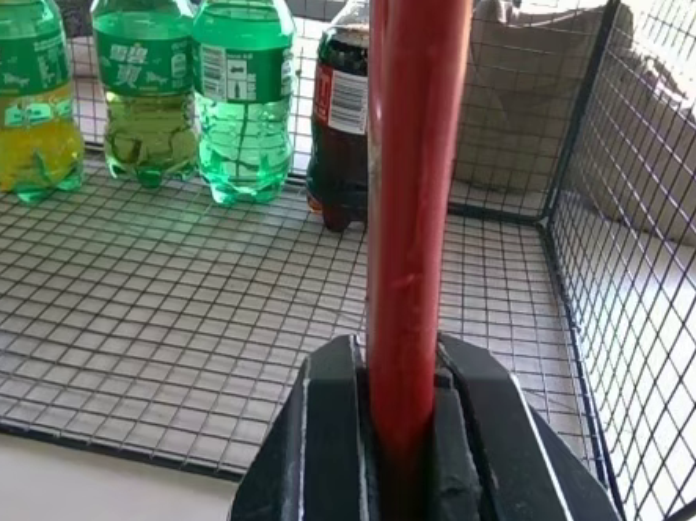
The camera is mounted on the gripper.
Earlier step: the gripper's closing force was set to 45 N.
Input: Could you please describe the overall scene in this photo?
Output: Black gripper jaws at the bottom of the view hold an upright red rod-like object in front of a black wire mesh basket or rack. Several plastic drink bottles stand towards the back on the left and in the middle, some green and one holding a dark liquid. Bright light comes in from the right.
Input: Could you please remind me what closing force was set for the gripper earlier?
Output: The gripper's closing force was set to 45 N.
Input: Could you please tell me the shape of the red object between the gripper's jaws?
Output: Long and roughly cylindrical, like a rod.
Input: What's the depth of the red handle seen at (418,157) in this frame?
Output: ~5.9 centimeters.
